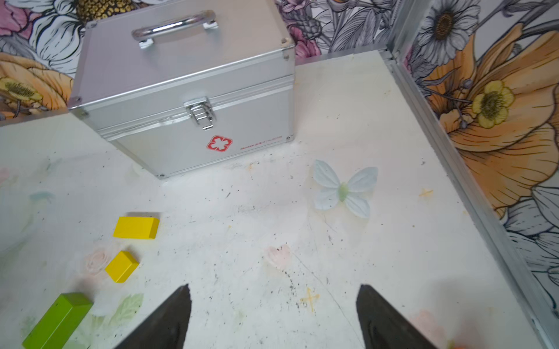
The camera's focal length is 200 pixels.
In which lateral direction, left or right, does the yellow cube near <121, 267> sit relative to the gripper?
left
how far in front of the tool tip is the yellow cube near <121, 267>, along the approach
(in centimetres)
14.3
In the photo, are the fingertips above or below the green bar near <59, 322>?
Above.
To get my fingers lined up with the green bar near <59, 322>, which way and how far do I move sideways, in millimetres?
275 to the left
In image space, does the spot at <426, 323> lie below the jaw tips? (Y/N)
Y.
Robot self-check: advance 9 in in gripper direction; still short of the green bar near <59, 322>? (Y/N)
N.
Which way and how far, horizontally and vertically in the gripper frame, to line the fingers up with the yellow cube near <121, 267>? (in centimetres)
21.9 to the left, 13.9 down
